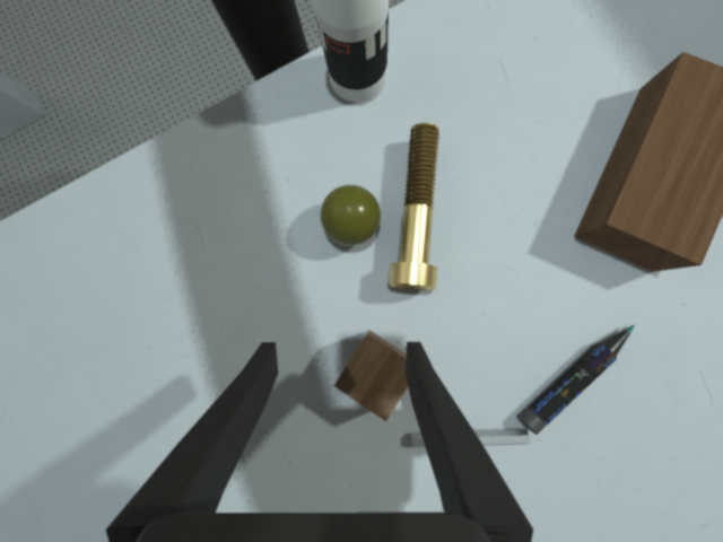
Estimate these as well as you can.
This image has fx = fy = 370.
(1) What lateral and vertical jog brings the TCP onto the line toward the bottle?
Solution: right by 0.6 centimetres, up by 15.4 centimetres
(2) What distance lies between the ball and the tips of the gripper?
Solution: 8.8 centimetres
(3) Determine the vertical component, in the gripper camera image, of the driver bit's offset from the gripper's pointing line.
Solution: down by 7.8 centimetres
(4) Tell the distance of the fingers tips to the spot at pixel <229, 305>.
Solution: 12.0 centimetres
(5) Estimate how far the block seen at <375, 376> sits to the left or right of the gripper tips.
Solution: right by 1.8 centimetres
